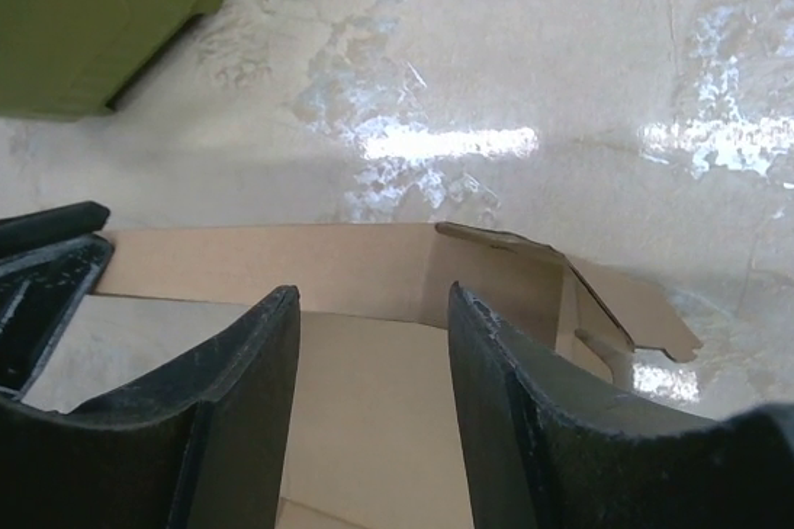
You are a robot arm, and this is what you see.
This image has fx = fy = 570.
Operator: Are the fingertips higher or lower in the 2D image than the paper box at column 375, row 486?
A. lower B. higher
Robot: B
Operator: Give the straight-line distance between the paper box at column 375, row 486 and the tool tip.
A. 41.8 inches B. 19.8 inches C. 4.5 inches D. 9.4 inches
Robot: D
